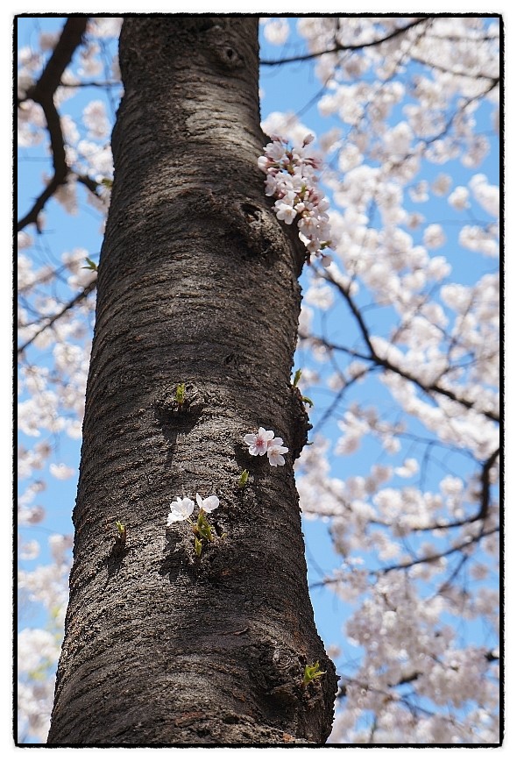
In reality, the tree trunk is 179 mm wide.
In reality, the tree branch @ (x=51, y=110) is 52 mm wide.
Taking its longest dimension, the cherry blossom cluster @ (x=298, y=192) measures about 142 mm.
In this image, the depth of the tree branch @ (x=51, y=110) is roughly 1710 mm.
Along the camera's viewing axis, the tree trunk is 788 mm out.
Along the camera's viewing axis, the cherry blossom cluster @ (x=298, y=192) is 999 mm out.
